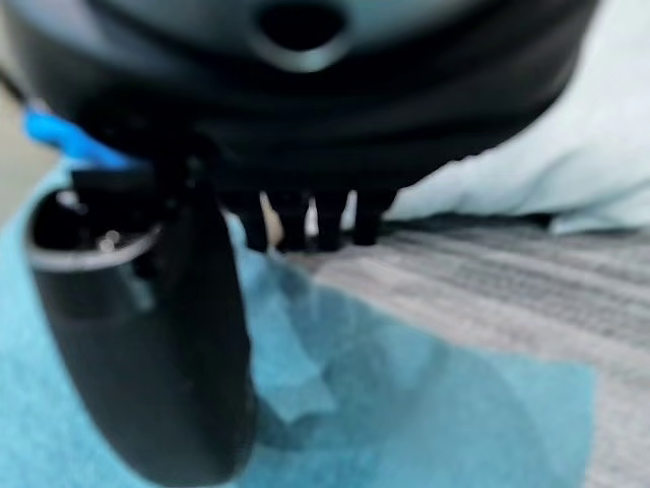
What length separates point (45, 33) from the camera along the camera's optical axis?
41 mm

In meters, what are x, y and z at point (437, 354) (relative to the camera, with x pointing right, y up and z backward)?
(0.055, -0.049, -0.150)

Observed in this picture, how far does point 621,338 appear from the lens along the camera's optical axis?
8.73 inches

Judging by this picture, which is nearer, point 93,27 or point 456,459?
point 93,27

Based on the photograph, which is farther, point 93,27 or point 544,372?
point 544,372

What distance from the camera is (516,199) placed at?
28.6cm

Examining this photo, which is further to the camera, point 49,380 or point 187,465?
point 49,380

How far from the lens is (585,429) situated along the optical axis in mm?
152

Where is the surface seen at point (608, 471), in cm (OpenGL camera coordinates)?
(17.3, -13.3, -18.2)

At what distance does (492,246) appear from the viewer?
1.006 ft

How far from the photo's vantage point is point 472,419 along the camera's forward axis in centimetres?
13.4

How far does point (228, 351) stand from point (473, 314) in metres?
0.257

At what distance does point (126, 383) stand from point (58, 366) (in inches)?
3.84

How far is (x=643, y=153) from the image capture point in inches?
8.67

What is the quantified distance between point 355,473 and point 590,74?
285mm

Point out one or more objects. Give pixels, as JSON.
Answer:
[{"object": "teal fabric", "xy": [406, 406]}]

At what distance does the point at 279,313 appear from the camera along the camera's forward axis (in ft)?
0.476

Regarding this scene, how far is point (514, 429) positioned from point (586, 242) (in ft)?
0.719
